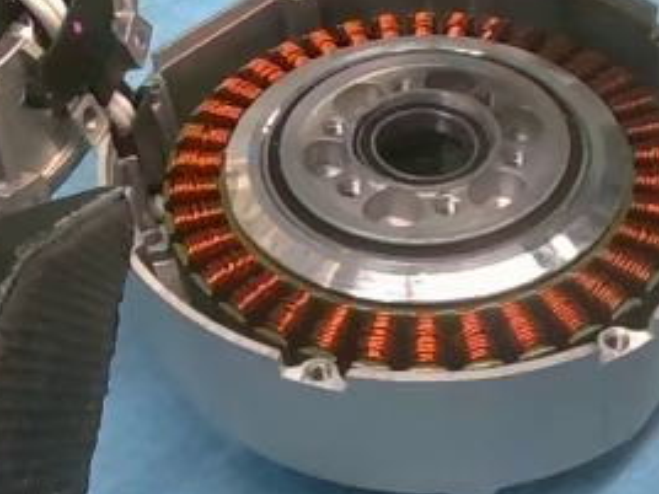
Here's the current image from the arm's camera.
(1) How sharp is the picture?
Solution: It is somewhat soft and low in resolution, but the main part is still clear.
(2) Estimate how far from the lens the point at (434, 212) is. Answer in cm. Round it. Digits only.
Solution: 14
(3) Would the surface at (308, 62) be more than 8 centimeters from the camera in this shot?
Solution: Yes
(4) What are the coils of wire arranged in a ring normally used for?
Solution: Creating a magnetic field when powered
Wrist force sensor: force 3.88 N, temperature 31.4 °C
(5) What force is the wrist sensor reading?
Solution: 3.88 N
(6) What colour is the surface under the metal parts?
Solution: Blue
